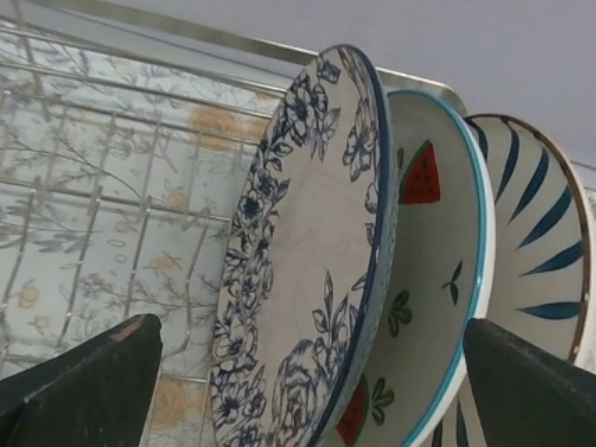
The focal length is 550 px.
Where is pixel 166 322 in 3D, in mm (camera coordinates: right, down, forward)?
(-89, 67, 369)

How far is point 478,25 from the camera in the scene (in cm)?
37.9

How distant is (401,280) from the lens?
260mm

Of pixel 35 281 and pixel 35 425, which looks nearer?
pixel 35 425

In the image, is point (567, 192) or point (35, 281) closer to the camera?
point (567, 192)

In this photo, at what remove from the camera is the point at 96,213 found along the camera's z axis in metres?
0.383

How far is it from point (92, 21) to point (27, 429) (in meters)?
0.404

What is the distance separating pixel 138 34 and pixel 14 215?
165 millimetres

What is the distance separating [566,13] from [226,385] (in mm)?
317

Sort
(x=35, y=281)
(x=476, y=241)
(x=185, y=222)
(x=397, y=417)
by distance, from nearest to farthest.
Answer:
(x=476, y=241)
(x=397, y=417)
(x=35, y=281)
(x=185, y=222)

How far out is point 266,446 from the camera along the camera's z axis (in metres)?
0.233

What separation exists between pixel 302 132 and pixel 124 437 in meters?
0.194

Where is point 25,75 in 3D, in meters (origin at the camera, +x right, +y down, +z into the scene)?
(-0.195, -0.105, 0.405)

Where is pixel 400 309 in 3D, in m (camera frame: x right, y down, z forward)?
(0.048, 0.041, 0.255)

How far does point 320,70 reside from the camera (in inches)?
10.92

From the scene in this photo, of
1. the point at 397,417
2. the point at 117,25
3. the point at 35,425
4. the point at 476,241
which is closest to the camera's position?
the point at 35,425

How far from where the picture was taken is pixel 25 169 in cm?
38.3

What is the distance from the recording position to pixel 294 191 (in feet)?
0.901

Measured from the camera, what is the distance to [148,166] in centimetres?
40.2

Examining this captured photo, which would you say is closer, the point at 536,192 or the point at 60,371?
the point at 60,371

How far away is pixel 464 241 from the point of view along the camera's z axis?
0.721 feet

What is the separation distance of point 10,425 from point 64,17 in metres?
0.410

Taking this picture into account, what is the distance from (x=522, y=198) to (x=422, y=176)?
0.050m
